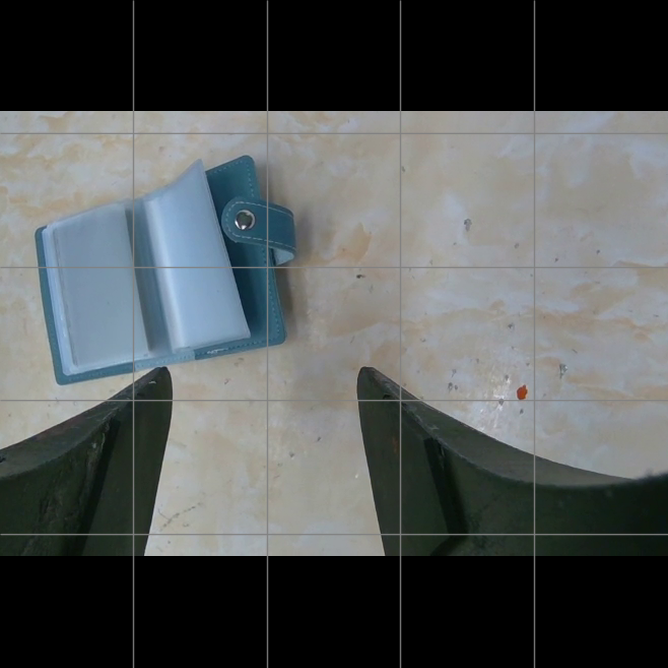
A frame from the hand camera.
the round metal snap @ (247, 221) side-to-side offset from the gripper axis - left by 1 centimeter
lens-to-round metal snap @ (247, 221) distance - 21 centimeters
